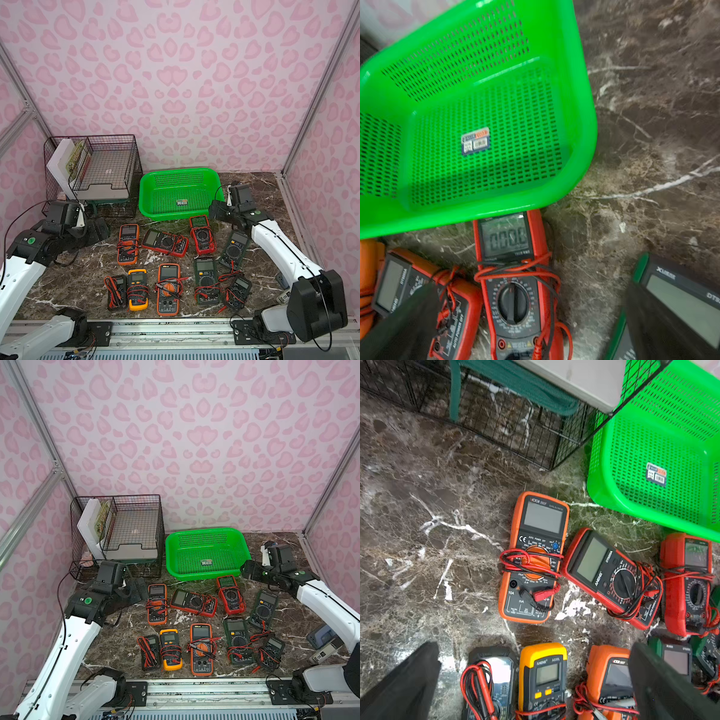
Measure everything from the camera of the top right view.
> how much to nudge the hand left or right for the red multimeter at (x=509, y=240)
I need it in millimeters. A rough figure will do. Use signs: + is right.
-24
> The red multimeter at (x=509, y=240): still ahead of the fingertips after they advance 51 mm in the direction they face? True or false?
True
